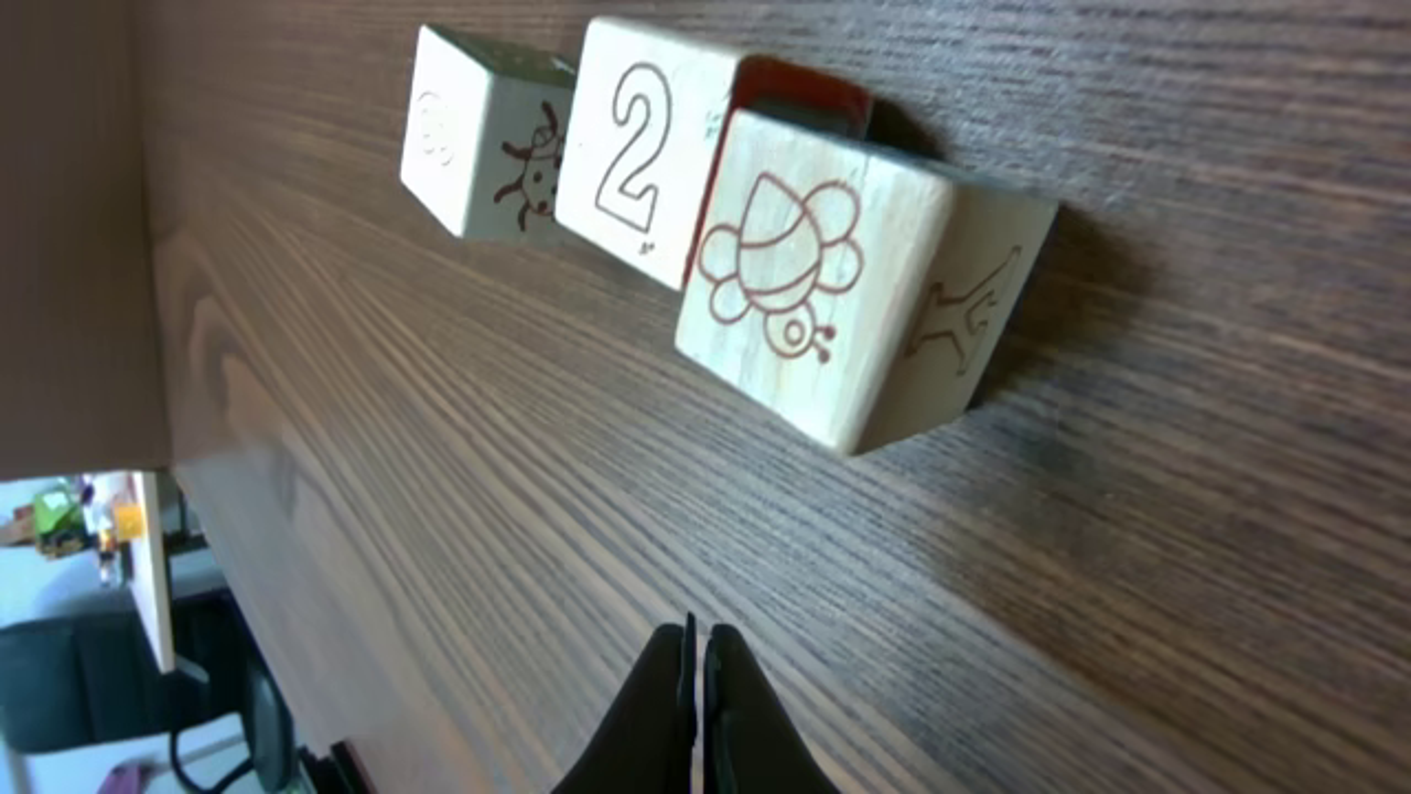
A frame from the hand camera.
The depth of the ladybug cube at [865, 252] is 2.8 in.
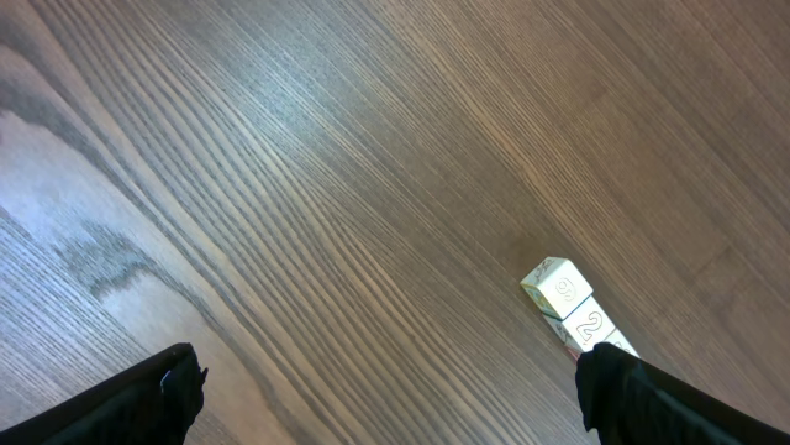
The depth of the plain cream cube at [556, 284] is 10.6 in.
